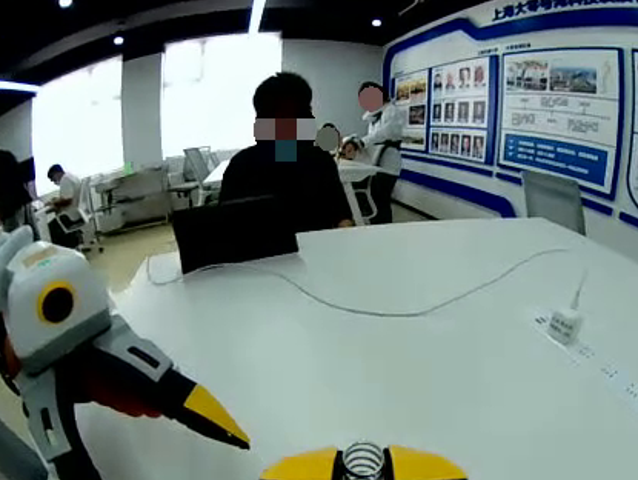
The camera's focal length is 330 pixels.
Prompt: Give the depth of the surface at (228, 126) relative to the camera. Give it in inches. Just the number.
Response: 170

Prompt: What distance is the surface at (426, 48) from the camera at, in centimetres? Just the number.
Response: 330

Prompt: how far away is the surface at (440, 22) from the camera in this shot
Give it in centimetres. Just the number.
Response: 293

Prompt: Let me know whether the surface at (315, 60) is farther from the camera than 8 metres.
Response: No

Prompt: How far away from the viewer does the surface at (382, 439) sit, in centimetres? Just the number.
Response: 21

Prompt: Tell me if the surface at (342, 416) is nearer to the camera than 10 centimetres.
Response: No

